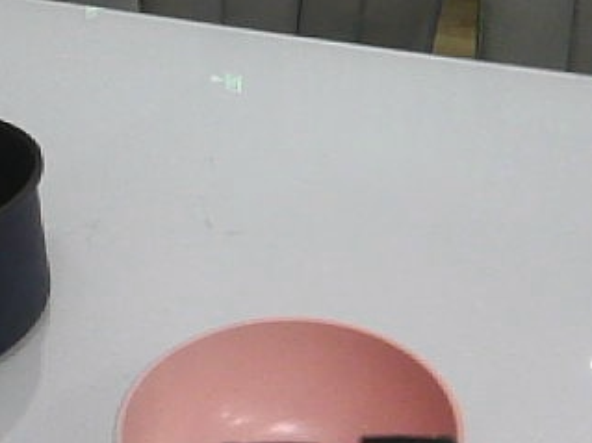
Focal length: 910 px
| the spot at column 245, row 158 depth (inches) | 27.4 |
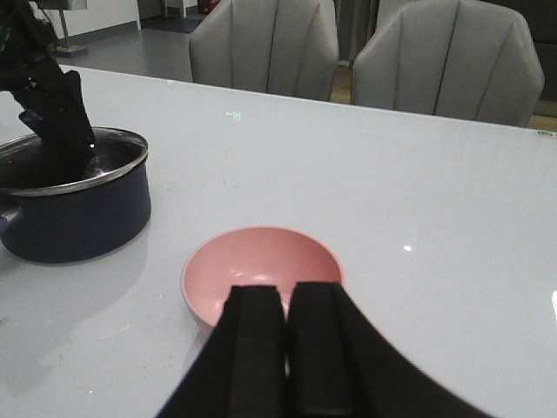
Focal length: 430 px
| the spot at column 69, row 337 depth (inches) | 14.5 |
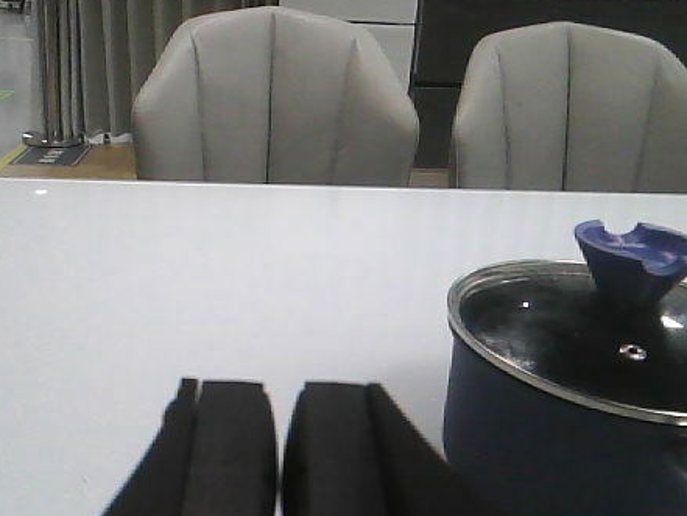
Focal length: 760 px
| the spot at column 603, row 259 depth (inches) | 14.7 |
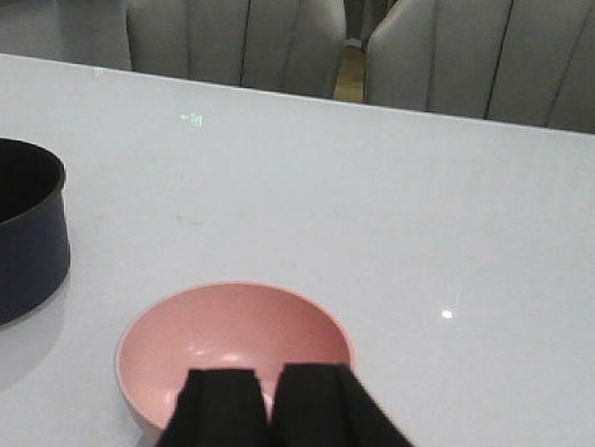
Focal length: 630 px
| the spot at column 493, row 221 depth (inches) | 24.7 |
